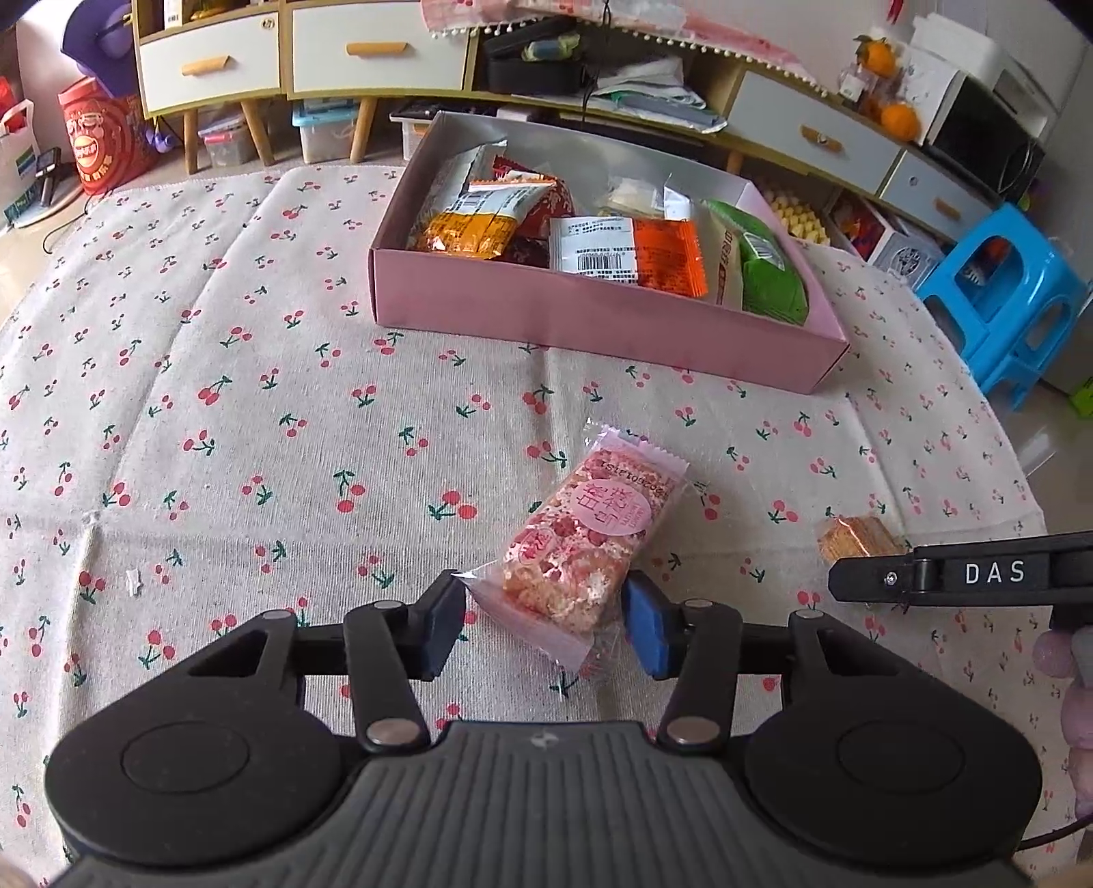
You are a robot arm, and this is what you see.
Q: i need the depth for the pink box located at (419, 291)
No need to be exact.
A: 21 cm.
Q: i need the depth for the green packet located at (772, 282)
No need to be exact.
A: 26 cm.
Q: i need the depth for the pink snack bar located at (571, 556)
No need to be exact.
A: 15 cm.
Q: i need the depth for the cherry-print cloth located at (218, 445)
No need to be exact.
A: 18 cm.
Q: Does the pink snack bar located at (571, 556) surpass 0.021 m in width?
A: Yes.
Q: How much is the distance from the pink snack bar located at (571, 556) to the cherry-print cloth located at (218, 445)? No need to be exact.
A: 15 cm.
